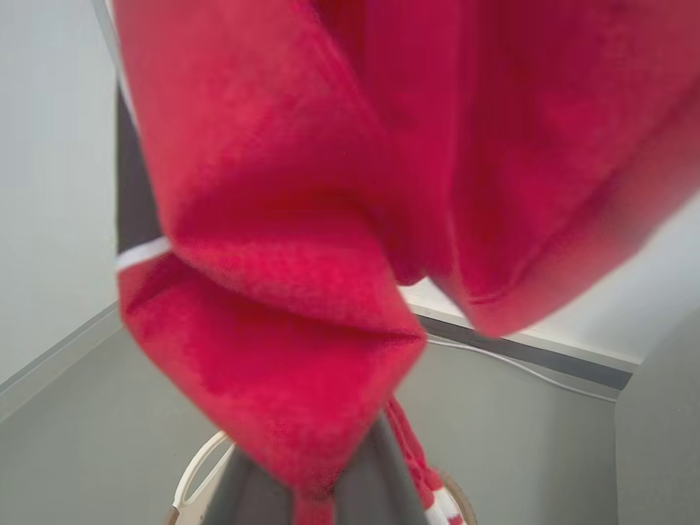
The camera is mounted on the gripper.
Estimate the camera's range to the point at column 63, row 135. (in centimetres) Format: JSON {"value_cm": 61.8}
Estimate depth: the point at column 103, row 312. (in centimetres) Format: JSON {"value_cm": 74.6}
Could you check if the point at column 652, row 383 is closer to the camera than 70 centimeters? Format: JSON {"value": true}
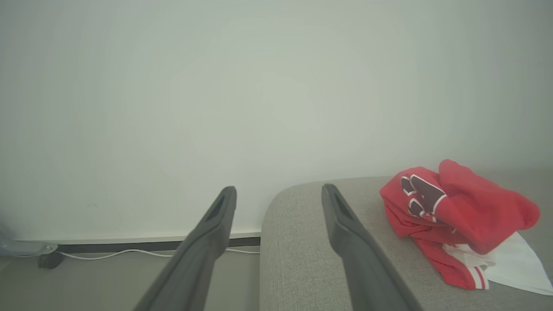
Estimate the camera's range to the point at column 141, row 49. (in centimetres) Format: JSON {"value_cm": 46.9}
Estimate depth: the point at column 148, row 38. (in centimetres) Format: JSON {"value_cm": 46.0}
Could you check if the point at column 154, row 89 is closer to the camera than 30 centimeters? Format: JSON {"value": false}
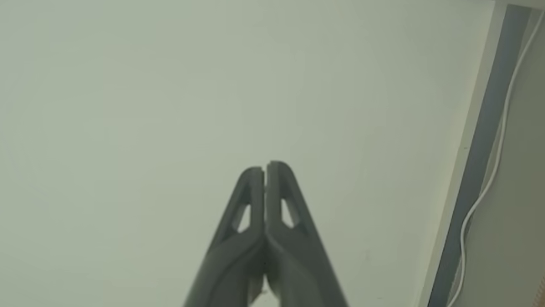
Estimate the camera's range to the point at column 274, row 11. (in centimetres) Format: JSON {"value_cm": 63.9}
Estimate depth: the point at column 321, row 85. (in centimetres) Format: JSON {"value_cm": 70.8}
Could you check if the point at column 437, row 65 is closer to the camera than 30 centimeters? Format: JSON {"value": false}
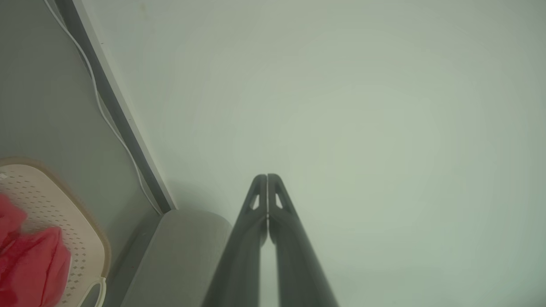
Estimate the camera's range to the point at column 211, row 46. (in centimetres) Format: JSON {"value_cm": 55.7}
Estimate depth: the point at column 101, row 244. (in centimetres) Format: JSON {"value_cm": 41.1}
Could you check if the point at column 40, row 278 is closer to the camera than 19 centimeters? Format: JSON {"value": false}
